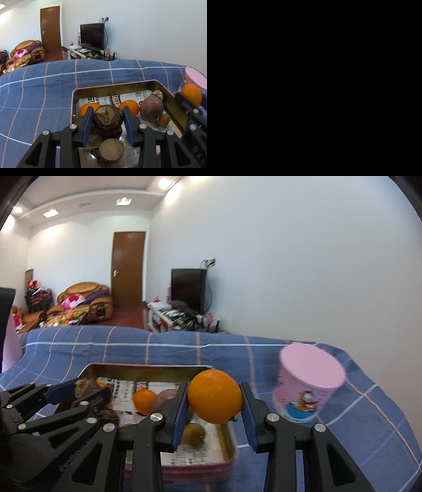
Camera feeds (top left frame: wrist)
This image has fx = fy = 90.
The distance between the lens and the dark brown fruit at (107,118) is 0.101 metres.
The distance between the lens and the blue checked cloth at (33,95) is 0.204 metres.
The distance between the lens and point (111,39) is 1.368 metres.
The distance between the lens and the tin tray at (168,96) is 0.171 metres.
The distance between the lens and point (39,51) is 2.367 metres.
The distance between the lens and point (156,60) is 0.921 metres.
